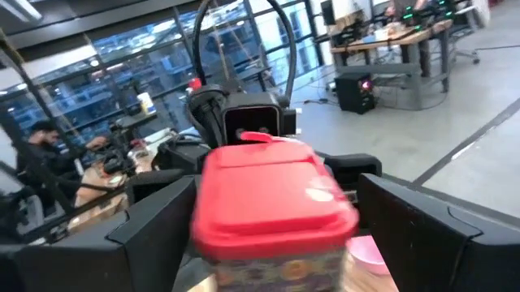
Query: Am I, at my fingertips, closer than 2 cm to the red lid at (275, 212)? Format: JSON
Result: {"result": false}
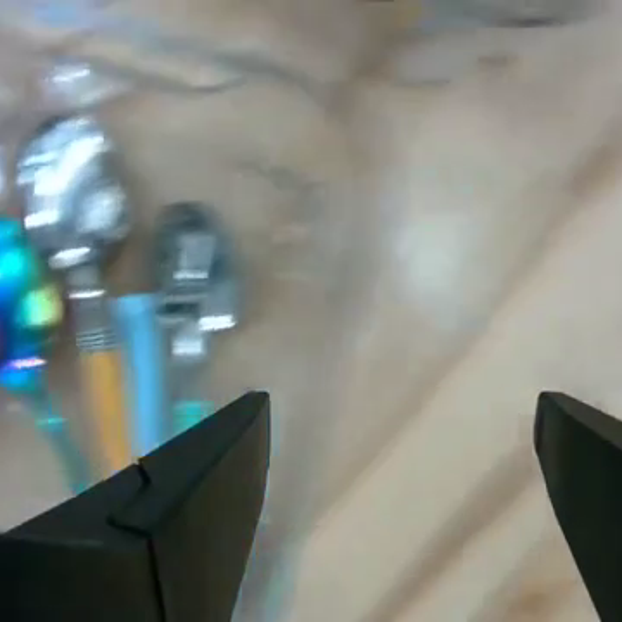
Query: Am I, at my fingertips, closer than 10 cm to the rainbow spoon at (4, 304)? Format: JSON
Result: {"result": false}
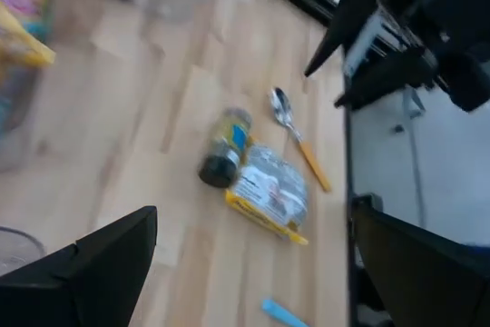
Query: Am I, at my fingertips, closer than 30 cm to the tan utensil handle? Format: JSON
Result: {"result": false}
